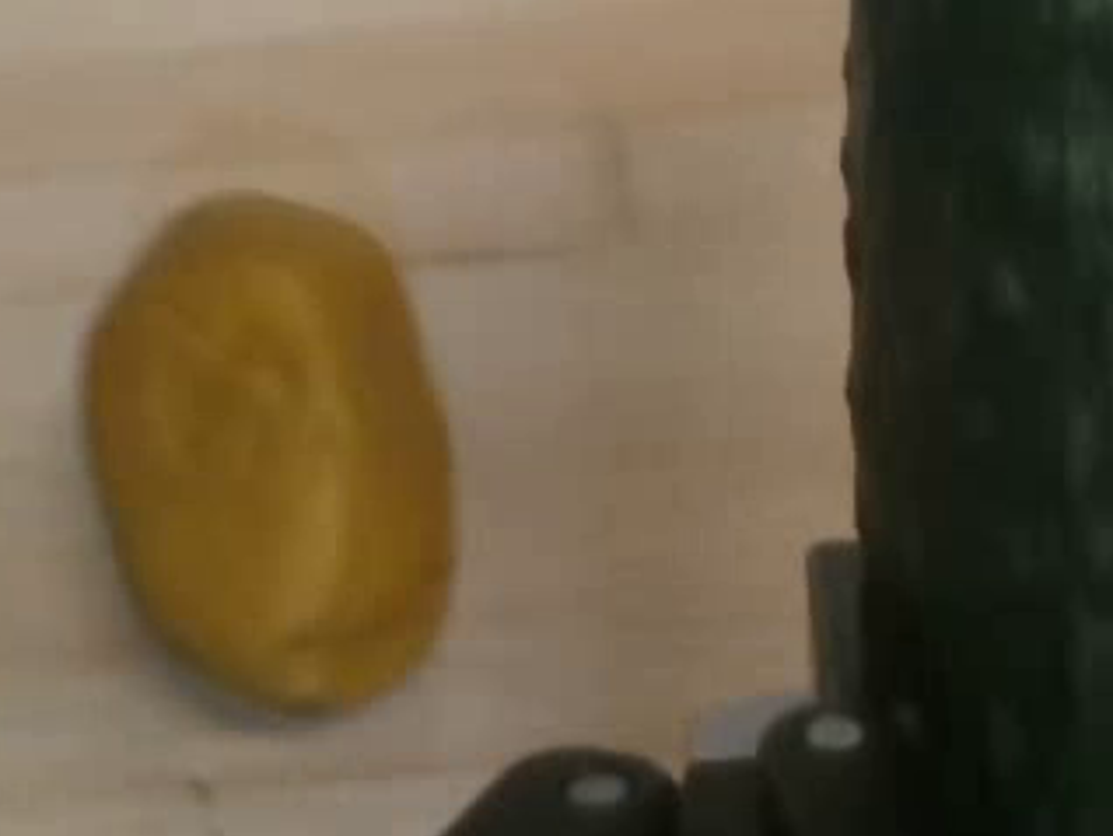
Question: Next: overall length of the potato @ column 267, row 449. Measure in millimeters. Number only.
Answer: 90

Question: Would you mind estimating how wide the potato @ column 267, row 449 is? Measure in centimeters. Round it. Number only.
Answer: 6

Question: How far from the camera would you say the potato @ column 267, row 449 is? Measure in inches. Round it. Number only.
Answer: 14

